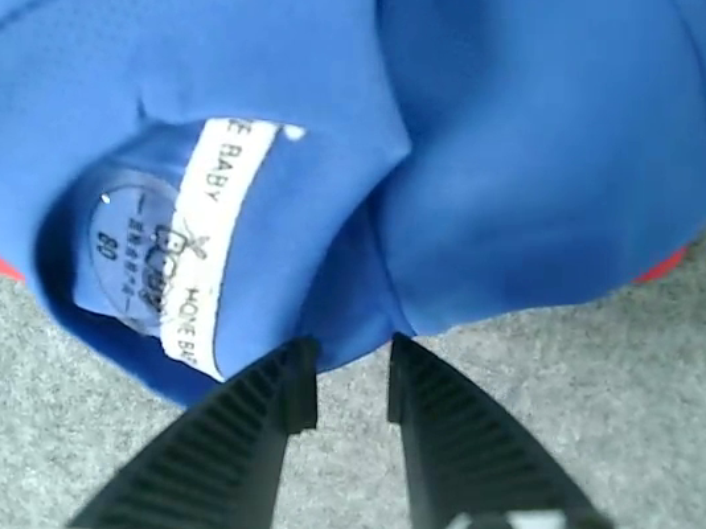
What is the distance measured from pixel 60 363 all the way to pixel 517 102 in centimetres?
20.2

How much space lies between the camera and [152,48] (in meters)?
0.074

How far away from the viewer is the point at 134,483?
0.290ft

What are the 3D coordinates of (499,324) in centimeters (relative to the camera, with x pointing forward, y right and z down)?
(19.4, 4.7, 2.0)

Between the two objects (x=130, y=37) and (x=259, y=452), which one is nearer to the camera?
(x=130, y=37)

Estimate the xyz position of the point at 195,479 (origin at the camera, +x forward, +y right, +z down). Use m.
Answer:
(0.090, -0.024, 0.032)

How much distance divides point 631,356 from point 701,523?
0.179 ft

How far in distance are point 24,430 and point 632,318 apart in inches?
9.17

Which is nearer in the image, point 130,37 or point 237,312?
point 130,37

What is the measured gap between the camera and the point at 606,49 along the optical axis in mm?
118

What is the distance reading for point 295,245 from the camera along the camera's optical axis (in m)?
0.105

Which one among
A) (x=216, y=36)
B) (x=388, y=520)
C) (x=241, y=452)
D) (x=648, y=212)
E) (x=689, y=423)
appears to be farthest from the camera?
(x=388, y=520)

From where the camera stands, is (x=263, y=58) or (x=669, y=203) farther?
(x=669, y=203)

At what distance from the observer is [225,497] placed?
87mm

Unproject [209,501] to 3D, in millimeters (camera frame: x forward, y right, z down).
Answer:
(87, -21, 34)

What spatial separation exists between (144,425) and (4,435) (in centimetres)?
6.5

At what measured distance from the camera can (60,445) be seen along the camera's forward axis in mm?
241

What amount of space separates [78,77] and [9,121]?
0.041 feet

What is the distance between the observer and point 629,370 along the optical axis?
186 mm

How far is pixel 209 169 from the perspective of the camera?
93 mm

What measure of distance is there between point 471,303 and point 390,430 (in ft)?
0.241

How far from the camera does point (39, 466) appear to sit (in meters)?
0.244

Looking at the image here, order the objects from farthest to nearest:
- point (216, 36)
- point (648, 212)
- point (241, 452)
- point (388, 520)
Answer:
point (388, 520), point (648, 212), point (241, 452), point (216, 36)
